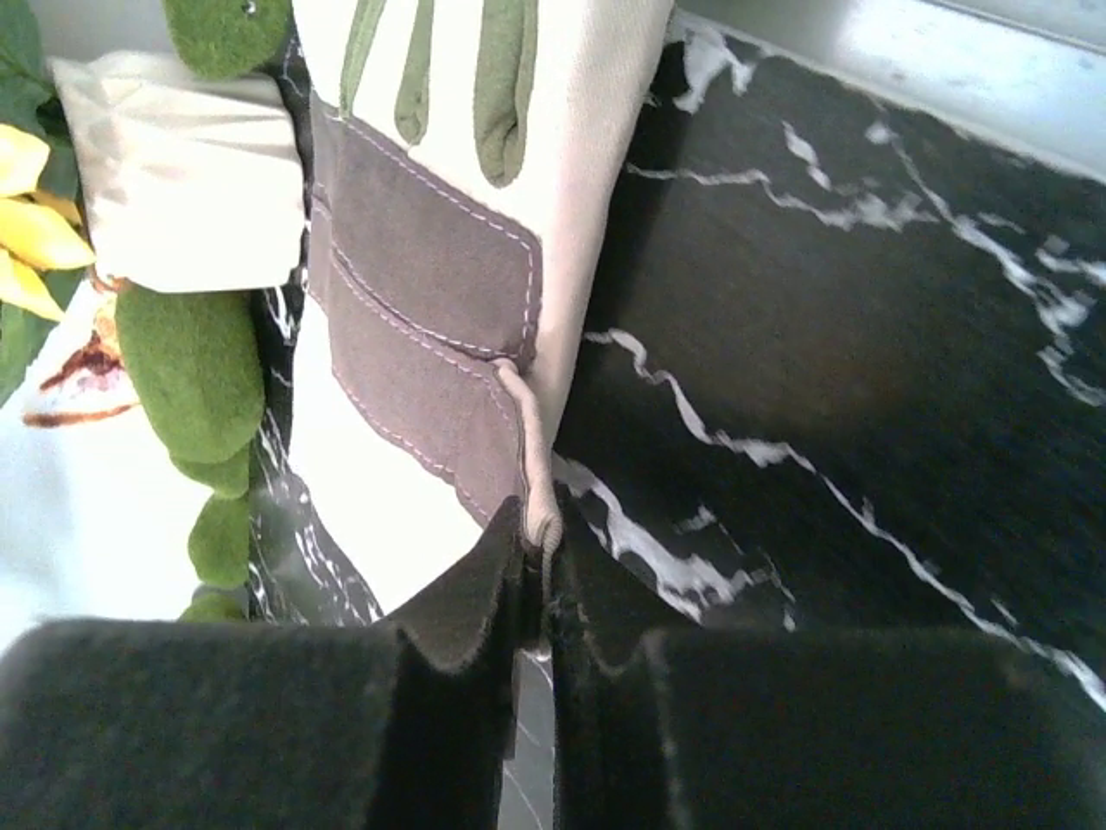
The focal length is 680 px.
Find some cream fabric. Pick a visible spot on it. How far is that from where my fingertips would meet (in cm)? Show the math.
Where the fingertips would meet: at (542, 512), depth ~ 14.9 cm
Cream fabric: at (190, 159), depth ~ 22.5 cm
Ahead = object depth - fingertip depth = 22.5 - 14.9 = 7.6 cm
Right of the fingertips ~ -11.9 cm
Down from the fingertips ~ -10.7 cm
Distance = sqrt(ahead**2 + right**2 + down**2) = sqrt(7.6**2 + (-11.9)**2 + (-10.7)**2) = 17.7 cm
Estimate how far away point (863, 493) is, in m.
0.108
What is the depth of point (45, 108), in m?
0.206
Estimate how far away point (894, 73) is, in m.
0.093
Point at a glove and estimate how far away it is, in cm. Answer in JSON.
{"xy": [474, 121], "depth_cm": 14.4}
